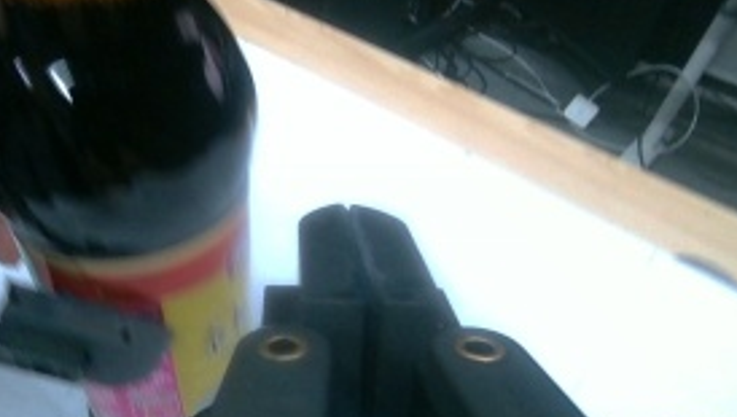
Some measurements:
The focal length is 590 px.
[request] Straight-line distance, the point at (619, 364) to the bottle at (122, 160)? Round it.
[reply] 0.26 metres
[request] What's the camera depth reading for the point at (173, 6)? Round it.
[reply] 0.11 metres
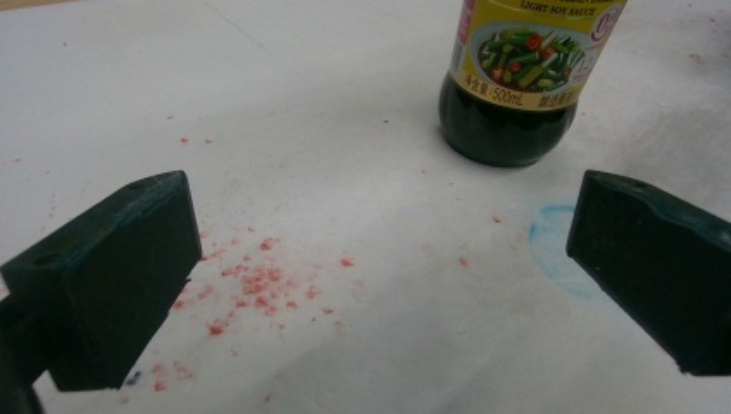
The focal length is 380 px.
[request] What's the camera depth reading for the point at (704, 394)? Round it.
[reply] 0.17 metres
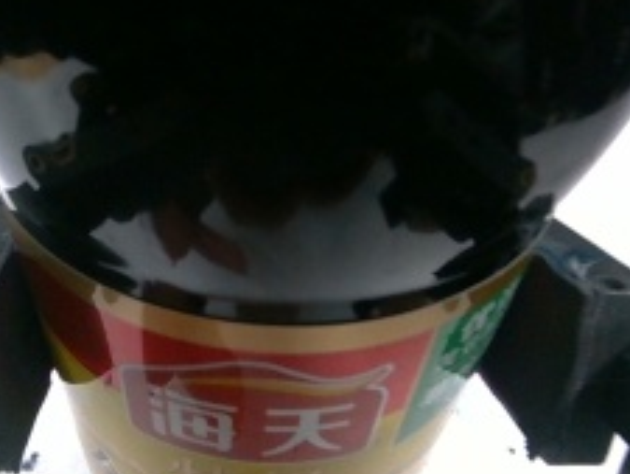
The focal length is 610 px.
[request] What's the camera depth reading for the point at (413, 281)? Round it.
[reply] 0.07 metres
